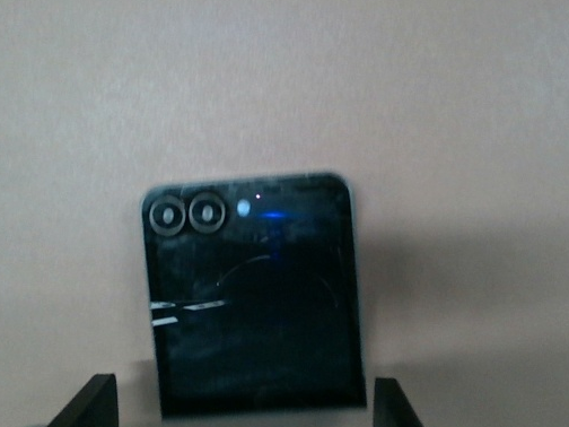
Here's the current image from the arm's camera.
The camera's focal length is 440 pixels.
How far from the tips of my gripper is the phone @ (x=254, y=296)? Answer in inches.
1.5 in
